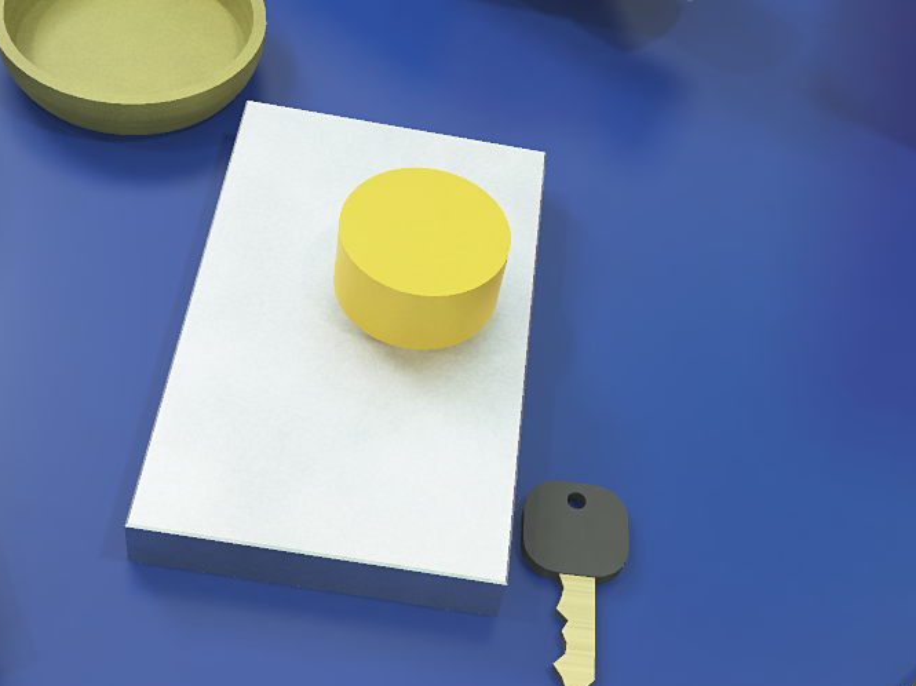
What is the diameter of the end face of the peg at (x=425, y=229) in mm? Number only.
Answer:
36
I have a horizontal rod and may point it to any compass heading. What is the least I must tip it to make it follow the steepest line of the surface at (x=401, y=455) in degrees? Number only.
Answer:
0
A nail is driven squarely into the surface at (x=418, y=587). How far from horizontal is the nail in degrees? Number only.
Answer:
0
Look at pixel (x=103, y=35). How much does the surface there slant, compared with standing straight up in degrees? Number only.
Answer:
90
